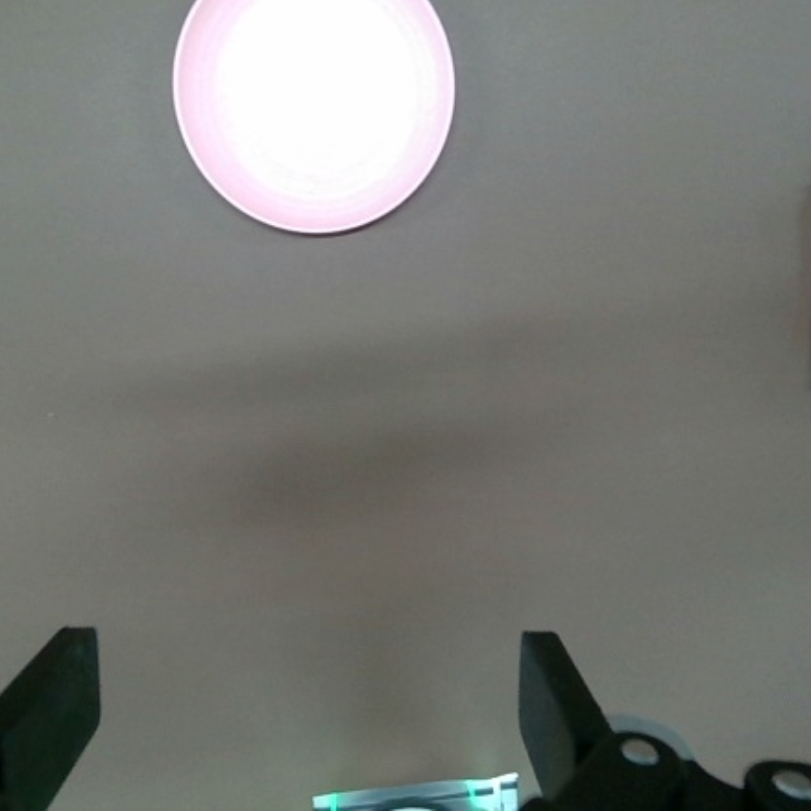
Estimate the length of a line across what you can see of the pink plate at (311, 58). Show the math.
True size ≈ 19.8 cm
Edges: (174, 85), (453, 85)
Size in the image = 453 - 174 = 279 px
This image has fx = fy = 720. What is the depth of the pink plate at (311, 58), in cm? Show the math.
Depth = focal length * true size / size in the image = 720 * 19.8 / 279 = 51.1 cm
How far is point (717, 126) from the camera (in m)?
0.54
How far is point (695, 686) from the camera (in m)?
0.65
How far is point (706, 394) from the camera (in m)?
0.58
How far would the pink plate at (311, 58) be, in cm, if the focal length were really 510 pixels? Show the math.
Depth = focal length * true size / size in the image = 510 * 19.8 / 279 = 36.2 cm
